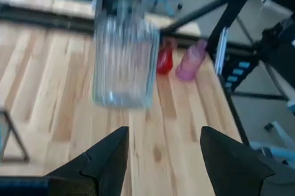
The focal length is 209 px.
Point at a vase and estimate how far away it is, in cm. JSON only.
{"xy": [123, 63], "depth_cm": 18.1}
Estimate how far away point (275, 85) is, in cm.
220.1
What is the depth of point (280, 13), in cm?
356.7
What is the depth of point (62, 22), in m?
0.66
